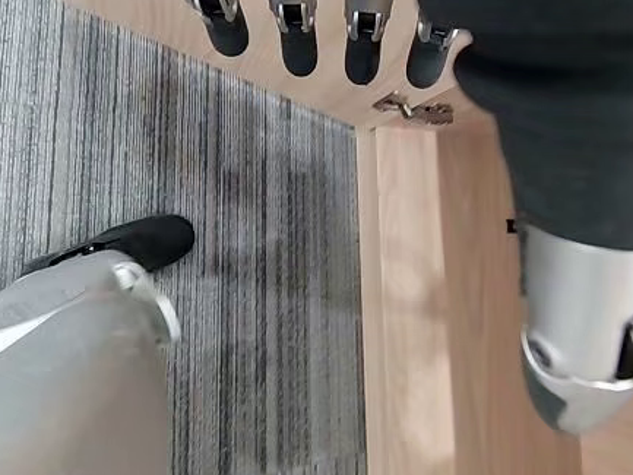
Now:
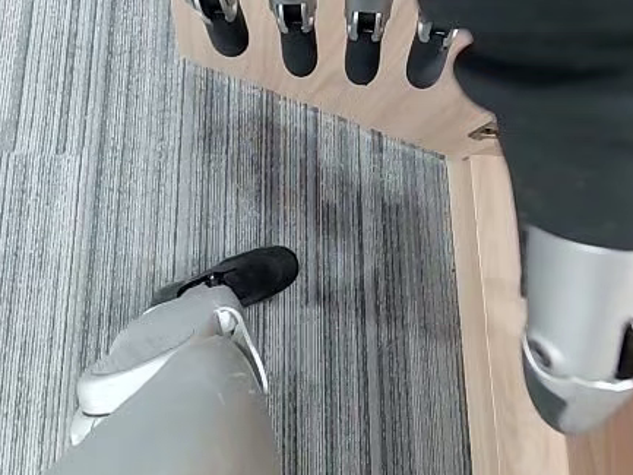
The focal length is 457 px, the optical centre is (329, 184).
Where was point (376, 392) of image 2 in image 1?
[274, 361]
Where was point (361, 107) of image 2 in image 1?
[269, 71]
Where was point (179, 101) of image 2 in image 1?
[56, 50]
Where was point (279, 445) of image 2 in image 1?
[170, 419]
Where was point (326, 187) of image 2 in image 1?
[228, 154]
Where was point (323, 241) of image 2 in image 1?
[224, 210]
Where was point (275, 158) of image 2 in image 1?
[171, 120]
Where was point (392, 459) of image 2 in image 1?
[288, 425]
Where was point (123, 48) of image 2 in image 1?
out of view
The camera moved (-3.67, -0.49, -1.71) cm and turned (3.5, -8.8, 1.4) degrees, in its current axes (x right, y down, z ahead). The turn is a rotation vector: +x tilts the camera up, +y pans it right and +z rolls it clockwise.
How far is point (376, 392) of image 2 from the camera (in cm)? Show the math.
Same point in image 1: (274, 361)
Lens distortion: small
Without the rotation = (274, 361) rotated by (-3.5, 8.8, -1.4) degrees = (349, 393)
Shift in x = 349 − 376 = -27 px
Pixels from centre = 349 − 329 = 20 px
Depth = (focal length × move right − pixels from centre × move ahead) / shift = (457 × (-3.67) − 20 × (-1.71)) / (-27) = (-1677.19 − (-34.2)) / (-27) = -1642.99 / (-27) = 60.9 cm
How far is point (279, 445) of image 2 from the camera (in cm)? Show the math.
Same point in image 1: (170, 419)
Lens distortion: small
Without the rotation = (170, 419) rotated by (-3.5, 8.8, -1.4) degrees = (247, 448)
Shift in x = 247 − 279 = -32 px
Pixels from centre = 247 − 329 = -82 px
Depth = (focal length × move right − pixels from centre × move ahead) / shift = (457 × (-3.67) − (-82) × (-1.71)) / (-32) = (-1677.19 − 140.22) / (-32) = -1817.41 / (-32) = 56.8 cm
